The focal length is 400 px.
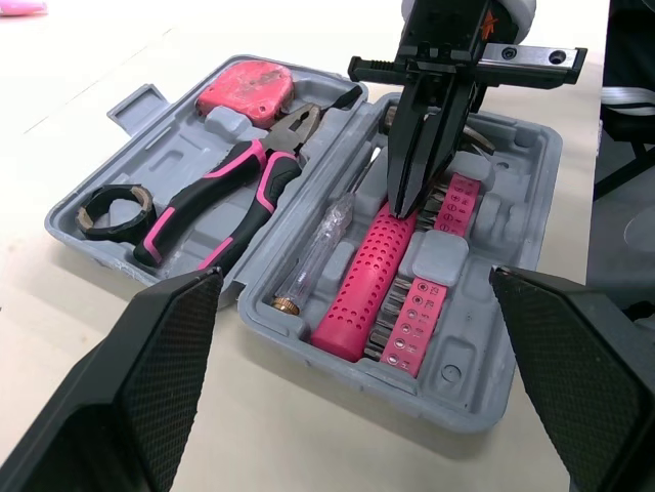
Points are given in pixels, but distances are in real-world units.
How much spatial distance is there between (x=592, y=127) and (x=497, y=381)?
21.8cm

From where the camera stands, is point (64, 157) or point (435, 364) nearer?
point (435, 364)

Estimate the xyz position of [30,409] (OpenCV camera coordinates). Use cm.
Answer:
(-13.1, 7.1, 17.4)

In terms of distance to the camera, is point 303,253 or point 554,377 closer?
point 554,377

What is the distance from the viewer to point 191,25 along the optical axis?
1.300ft

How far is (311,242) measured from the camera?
0.689 ft

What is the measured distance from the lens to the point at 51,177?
0.872 ft

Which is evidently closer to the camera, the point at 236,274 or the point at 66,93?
the point at 236,274

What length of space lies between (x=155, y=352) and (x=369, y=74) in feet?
0.607

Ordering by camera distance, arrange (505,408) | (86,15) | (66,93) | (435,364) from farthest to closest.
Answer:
1. (86,15)
2. (66,93)
3. (435,364)
4. (505,408)

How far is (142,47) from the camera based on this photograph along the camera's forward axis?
373 millimetres

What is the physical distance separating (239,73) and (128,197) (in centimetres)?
12.6

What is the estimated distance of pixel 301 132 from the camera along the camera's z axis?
0.261 meters

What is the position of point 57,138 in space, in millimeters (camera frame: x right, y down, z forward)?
(-199, -80, 292)

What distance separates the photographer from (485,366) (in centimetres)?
16.9

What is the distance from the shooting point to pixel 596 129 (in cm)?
27.7

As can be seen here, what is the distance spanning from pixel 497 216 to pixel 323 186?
9.7cm

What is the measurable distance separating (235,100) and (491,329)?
219 mm

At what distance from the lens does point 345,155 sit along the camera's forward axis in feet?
0.791

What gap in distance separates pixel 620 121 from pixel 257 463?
99.0cm

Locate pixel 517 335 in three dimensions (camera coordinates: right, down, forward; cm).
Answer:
(4.2, 2.0, 8.8)

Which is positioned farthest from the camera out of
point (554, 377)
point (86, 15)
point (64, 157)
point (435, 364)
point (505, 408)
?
point (86, 15)

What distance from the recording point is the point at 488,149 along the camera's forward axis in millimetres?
244
